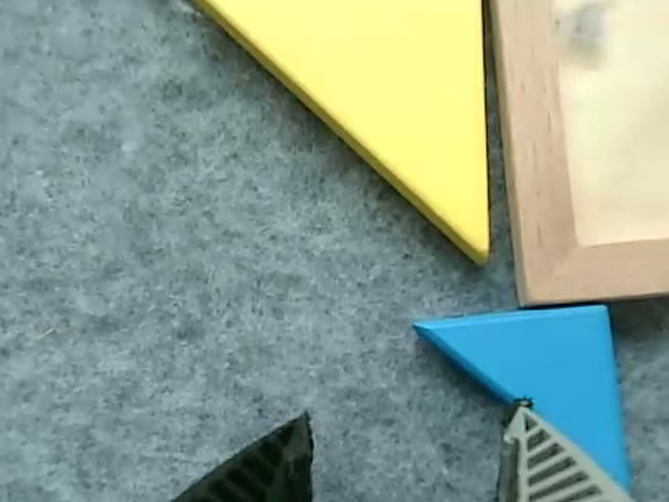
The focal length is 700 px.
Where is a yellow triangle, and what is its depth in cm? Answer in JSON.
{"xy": [372, 41], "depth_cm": 12.6}
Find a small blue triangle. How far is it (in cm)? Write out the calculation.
Location: (552, 357)
Edges: (528, 398), (593, 306)
Apparent size = sqrt((593 - 528)**2 + (398 - 306)**2) = 113 px
True size ~ 1.9 cm
Depth = focal length * true size / apparent size = 700 * 1.9 / 113 = 11.8 cm
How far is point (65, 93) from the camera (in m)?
0.140
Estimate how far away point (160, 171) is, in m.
0.137
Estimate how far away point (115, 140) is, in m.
0.138
